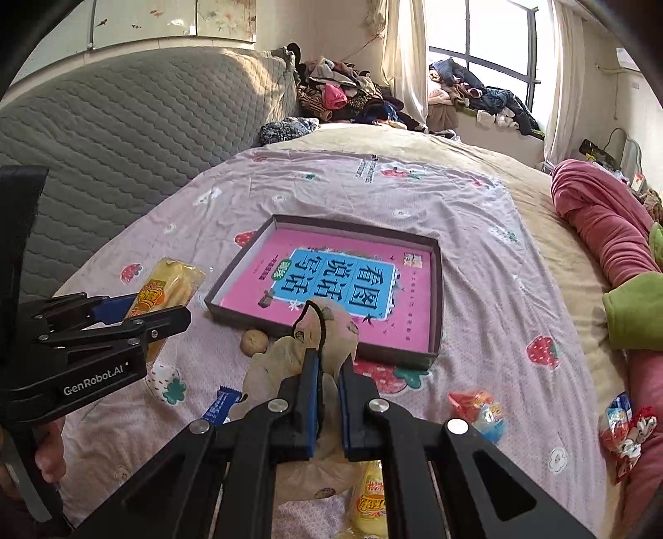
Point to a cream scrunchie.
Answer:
[315,332]

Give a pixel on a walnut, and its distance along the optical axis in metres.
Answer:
[254, 342], 0.289 metres

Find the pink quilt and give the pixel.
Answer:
(601, 224)

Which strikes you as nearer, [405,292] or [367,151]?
[405,292]

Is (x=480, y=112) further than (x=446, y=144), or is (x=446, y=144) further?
(x=480, y=112)

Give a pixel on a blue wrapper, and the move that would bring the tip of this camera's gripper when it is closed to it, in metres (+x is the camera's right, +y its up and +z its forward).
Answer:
[222,404], offset (-0.109, -0.080, 0.094)

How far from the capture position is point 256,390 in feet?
0.334

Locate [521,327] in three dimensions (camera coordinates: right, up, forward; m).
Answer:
(0.282, -0.055, 0.293)

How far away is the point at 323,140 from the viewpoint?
101.4 centimetres

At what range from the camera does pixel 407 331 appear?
306 millimetres

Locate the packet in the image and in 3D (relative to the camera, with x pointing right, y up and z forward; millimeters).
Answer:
(166, 290), at (-113, 0, 151)

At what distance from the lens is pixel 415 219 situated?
479 millimetres

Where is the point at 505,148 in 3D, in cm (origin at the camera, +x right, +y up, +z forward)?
(183.8, 147.8, 186.6)

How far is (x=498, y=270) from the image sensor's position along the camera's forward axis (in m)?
0.379

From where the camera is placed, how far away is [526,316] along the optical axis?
0.306 metres

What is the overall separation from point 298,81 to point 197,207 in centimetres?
147.1

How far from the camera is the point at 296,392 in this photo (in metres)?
0.083

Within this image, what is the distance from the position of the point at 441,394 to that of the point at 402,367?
56mm

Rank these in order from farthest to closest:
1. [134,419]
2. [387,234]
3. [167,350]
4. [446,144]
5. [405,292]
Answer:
[446,144]
[387,234]
[405,292]
[167,350]
[134,419]

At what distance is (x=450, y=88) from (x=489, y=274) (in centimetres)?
258.1

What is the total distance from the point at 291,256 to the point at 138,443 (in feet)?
1.180

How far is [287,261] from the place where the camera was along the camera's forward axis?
0.408 metres
